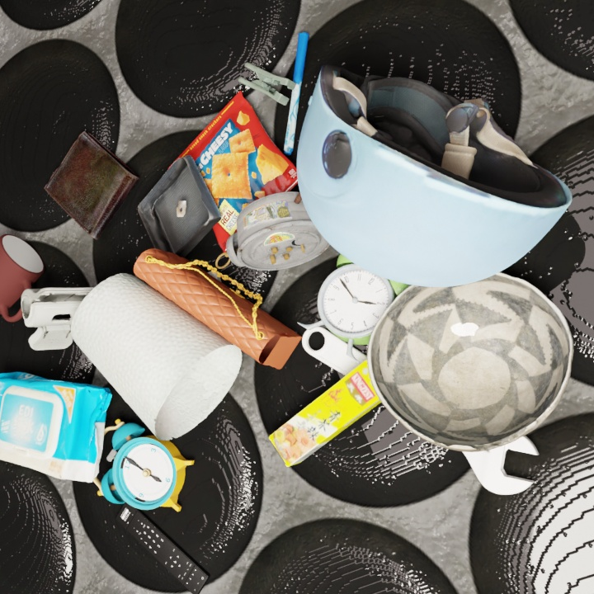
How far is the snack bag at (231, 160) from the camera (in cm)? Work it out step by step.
Opposite edges: (213, 232), (293, 163)
Actual size ≈ 12.3 cm
Apparent size = √((293 − 213)² + (232 − 163)²) = 106 px
Focal length ≈ 760 px
Distance from the camera = focal length × actual size / apparent size = 760 × 12.3 / 106 = 88.2 cm
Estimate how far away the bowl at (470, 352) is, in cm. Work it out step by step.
Opposite edges: (367, 359), (573, 359)
Actual size ≈ 19.4 cm
Apparent size = 573 − 367 = 206 px
Distance from the camera = focal length × actual size / apparent size = 760 × 19.4 / 206 = 71.6 cm
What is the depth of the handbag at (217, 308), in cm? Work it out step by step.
Opposite edges: (142, 251), (291, 356)
Actual size ≈ 19.8 cm
Apparent size = √((291 − 142)² + (356 − 251)²) = 182 px
Distance from the camera = focal length × actual size / apparent size = 760 × 19.8 / 182 = 82.7 cm
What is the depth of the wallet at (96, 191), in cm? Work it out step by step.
Opposite edges: (113, 154), (68, 215)
Actual size ≈ 10.0 cm
Apparent size = √((113 − 68)² + (215 − 154)²) = 76 px
Distance from the camera = focal length × actual size / apparent size = 760 × 10.0 / 76 = 100.0 cm
